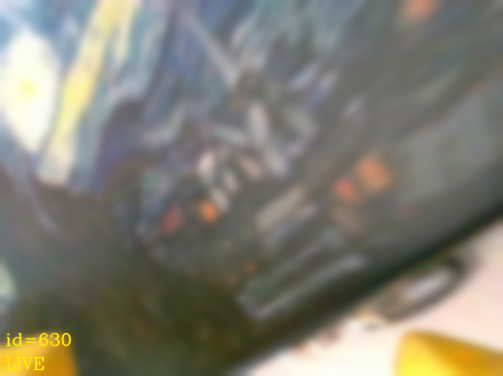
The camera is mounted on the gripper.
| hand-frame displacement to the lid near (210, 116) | Left 0.00 meters, then up 0.05 meters, then forward 0.01 meters |
